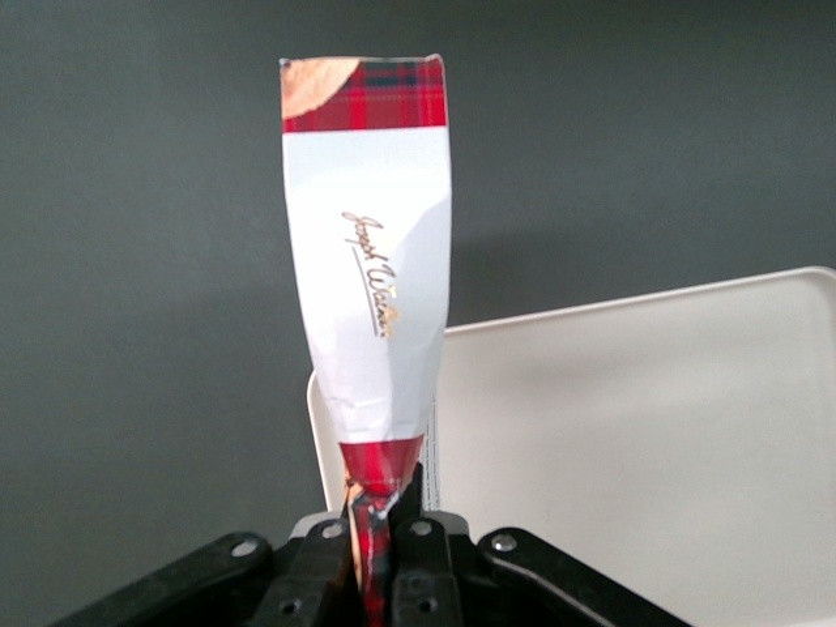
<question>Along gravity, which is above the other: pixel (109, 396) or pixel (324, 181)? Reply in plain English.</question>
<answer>Pixel (324, 181) is higher.</answer>
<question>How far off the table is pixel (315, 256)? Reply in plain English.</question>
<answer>It's 21.8 centimetres up.</answer>
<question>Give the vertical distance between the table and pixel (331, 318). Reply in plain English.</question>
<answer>Its height is 22.0 centimetres.</answer>
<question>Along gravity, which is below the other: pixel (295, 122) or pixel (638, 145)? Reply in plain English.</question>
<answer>It's pixel (638, 145).</answer>
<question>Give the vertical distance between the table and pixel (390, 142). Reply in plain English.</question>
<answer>Its height is 21.5 centimetres.</answer>
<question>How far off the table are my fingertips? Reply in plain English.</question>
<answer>The drop is 18.5 centimetres.</answer>
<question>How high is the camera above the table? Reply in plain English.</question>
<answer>It's 34.5 centimetres up.</answer>
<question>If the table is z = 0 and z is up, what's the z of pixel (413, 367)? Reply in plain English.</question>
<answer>It's 22.0 centimetres up.</answer>
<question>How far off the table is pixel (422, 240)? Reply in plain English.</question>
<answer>It's 21.7 centimetres up.</answer>
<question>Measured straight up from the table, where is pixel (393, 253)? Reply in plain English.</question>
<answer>It's 21.9 centimetres up.</answer>
